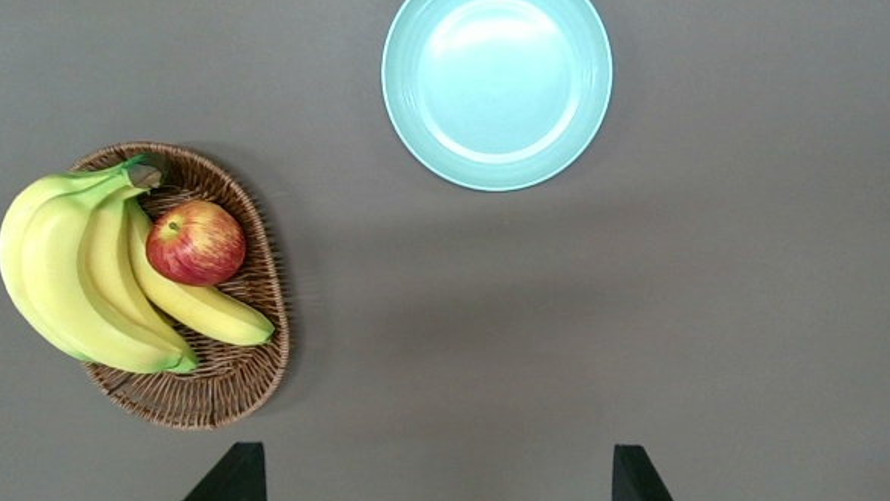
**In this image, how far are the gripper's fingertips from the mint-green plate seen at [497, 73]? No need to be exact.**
41cm

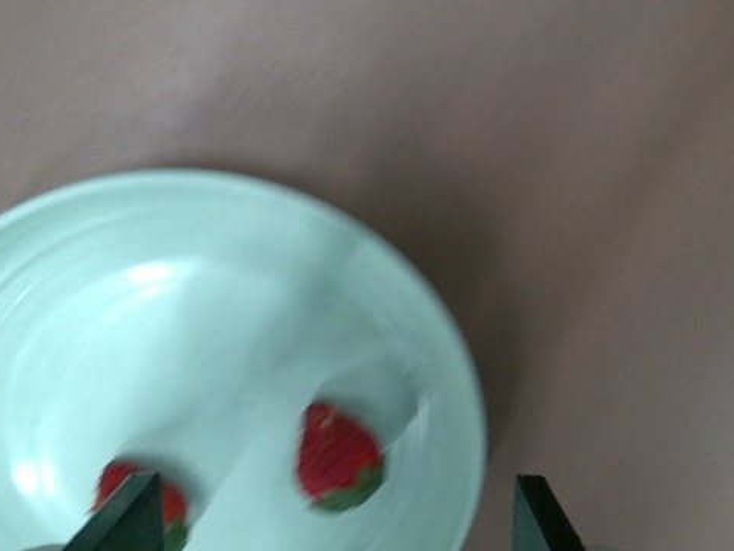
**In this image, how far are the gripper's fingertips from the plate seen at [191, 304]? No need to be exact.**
8cm

